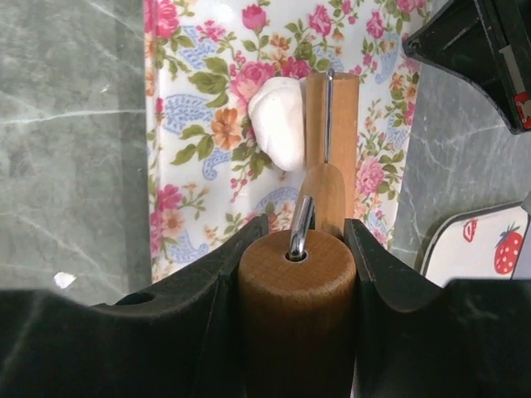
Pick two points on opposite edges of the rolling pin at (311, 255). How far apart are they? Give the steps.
True span ≈ 2.8 cm
Edge pixels: (242, 255), (352, 255)
Span in pixels = 352 - 242 = 110 px
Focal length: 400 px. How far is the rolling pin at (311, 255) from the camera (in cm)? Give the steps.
Depth = focal length · true span / span in pixels = 400 · 2.8 / 110 = 10.2 cm
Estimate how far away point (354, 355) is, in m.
0.11
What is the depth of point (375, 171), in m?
0.34
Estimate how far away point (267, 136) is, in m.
0.24
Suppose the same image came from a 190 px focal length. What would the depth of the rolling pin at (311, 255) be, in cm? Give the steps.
Depth = focal length · true span / span in pixels = 190 · 2.8 / 110 = 4.8 cm
